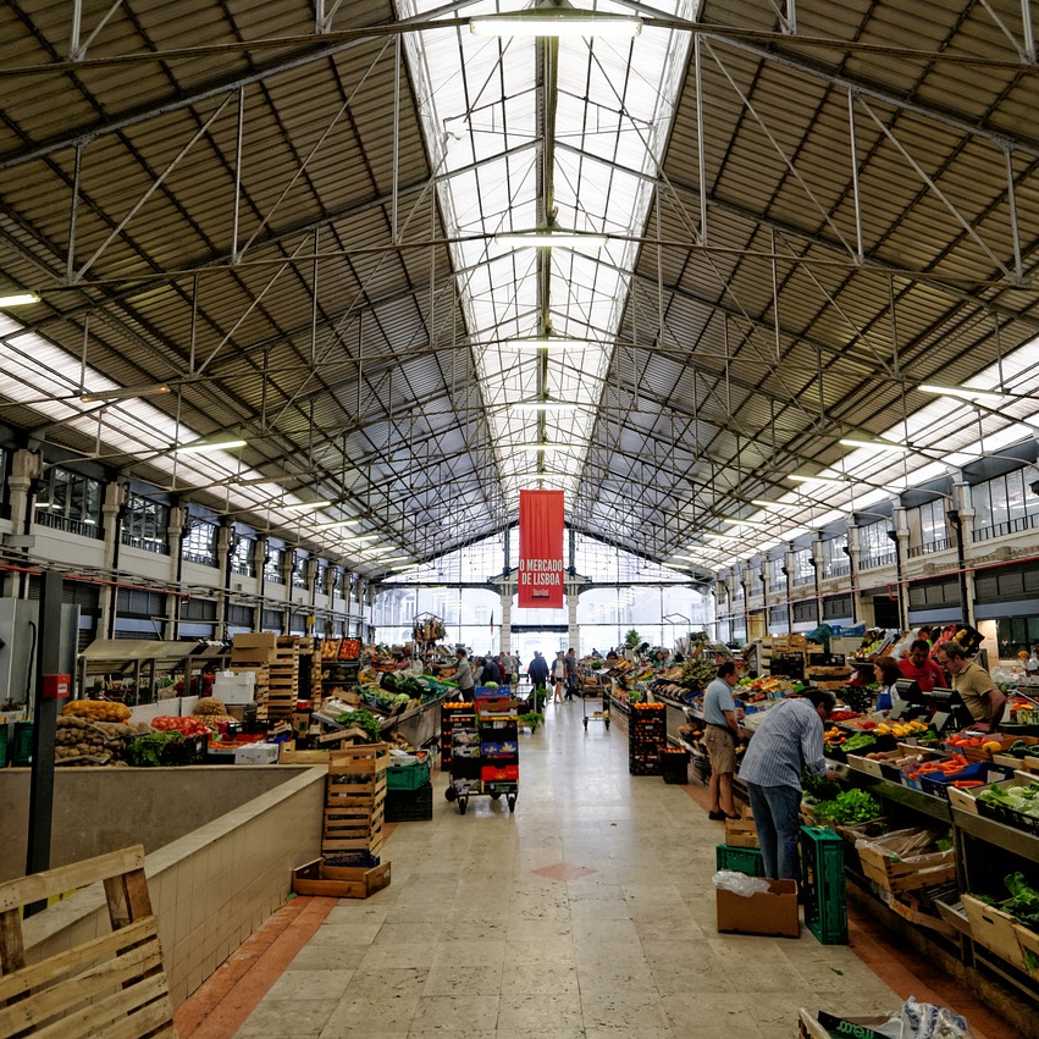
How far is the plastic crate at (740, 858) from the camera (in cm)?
563.3
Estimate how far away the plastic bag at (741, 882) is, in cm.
517.2
